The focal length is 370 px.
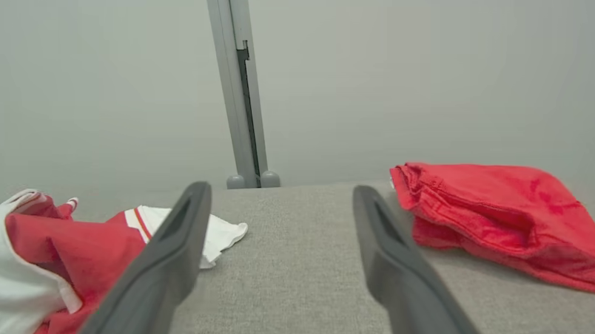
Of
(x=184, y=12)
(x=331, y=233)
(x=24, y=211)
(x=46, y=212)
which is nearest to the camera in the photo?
(x=24, y=211)

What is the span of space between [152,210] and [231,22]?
15.44 inches

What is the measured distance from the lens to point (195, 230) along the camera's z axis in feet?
0.285

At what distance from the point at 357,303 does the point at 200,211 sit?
0.619 ft

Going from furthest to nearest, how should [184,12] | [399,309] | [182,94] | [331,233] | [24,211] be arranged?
[182,94] > [184,12] > [331,233] > [24,211] > [399,309]

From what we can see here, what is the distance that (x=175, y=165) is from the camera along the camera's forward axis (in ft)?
2.320

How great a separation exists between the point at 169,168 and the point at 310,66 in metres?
0.339

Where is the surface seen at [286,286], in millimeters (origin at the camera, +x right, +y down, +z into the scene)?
(-9, 89, 266)

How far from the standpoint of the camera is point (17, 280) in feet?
0.658

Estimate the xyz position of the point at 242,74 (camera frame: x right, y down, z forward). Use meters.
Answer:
(-0.100, -0.166, 0.641)

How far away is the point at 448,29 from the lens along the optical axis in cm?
58.9

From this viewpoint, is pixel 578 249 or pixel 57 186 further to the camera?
pixel 57 186

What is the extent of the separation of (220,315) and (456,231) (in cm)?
17.9

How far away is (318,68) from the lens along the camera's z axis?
2.042ft

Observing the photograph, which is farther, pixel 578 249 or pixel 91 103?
pixel 91 103

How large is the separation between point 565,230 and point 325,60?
1.475 feet

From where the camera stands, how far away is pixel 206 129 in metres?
0.671

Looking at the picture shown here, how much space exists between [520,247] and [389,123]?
42.7cm

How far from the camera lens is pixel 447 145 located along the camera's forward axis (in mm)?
674

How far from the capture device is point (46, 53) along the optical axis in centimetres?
62.4

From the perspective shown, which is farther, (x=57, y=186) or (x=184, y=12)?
(x=57, y=186)

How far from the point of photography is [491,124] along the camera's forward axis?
0.653 meters

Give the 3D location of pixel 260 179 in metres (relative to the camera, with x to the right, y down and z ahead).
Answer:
(-0.075, 0.024, 0.715)
